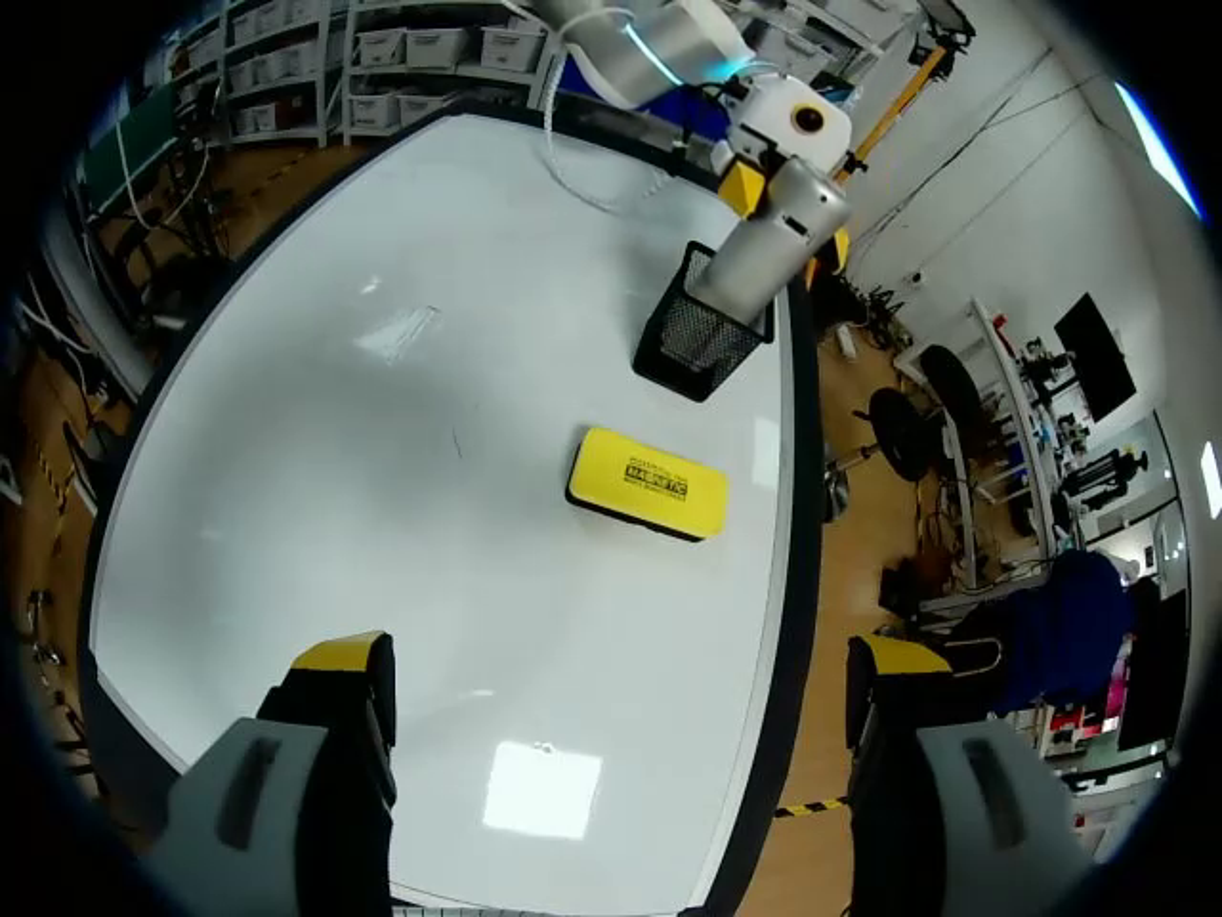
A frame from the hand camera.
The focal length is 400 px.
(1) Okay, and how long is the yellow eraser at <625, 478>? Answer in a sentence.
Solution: The maximum extent of the yellow eraser at <625, 478> is roughly 11.0 cm.
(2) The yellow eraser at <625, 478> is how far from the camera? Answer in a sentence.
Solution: In camera coordinates, the yellow eraser at <625, 478> has a depth of 26.7 cm.
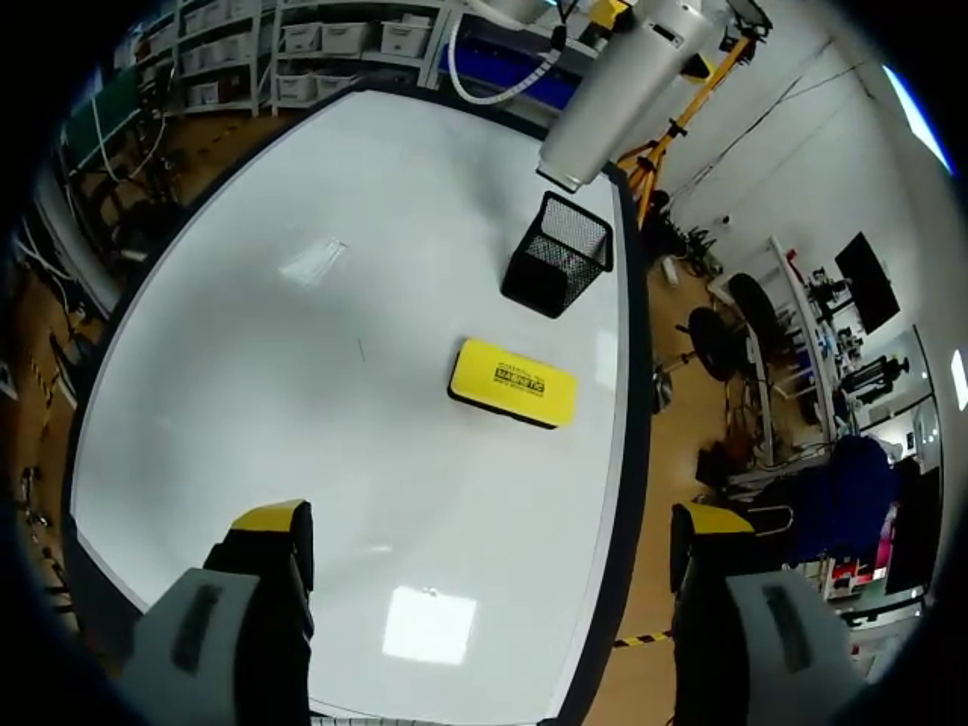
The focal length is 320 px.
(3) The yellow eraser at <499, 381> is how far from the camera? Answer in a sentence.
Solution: In camera coordinates, the yellow eraser at <499, 381> has a depth of 26.7 cm.
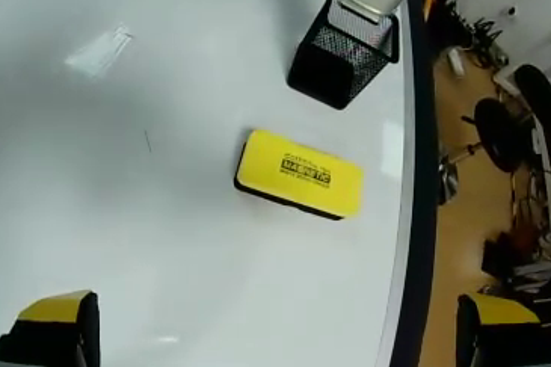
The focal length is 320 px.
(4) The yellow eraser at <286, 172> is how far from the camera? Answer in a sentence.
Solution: In camera coordinates, the yellow eraser at <286, 172> has a depth of 26.7 cm.
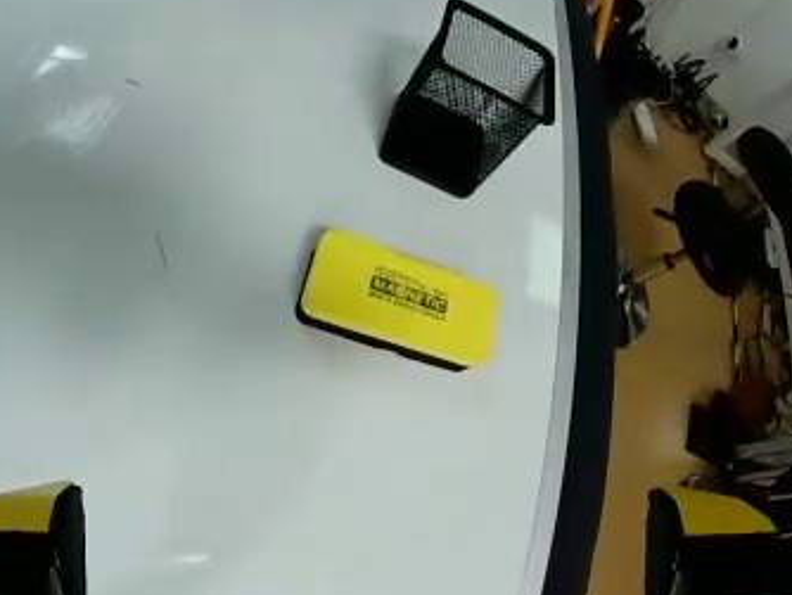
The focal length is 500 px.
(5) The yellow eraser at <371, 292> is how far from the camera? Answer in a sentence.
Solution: In camera coordinates, the yellow eraser at <371, 292> has a depth of 26.7 cm.
